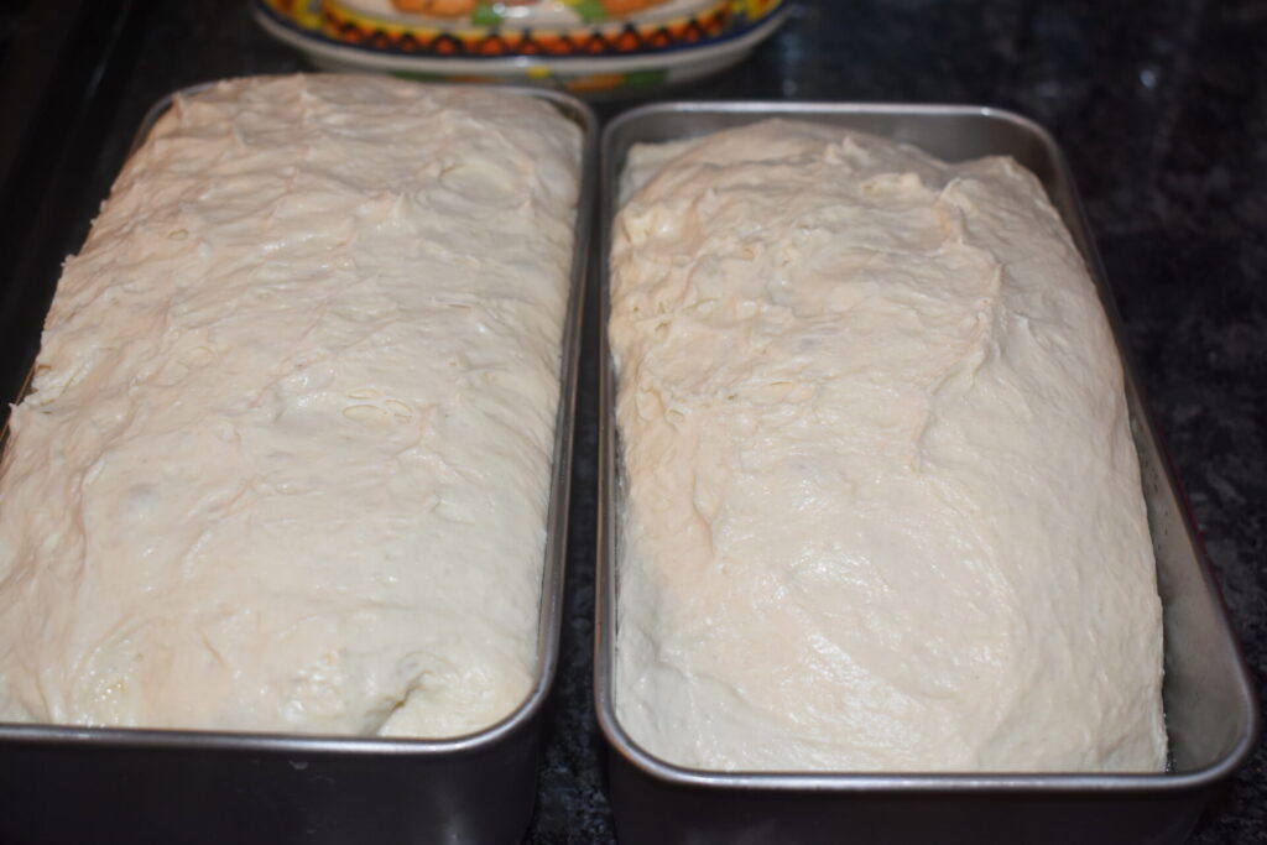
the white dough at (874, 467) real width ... 12.6 cm
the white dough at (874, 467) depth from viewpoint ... 37.3 cm
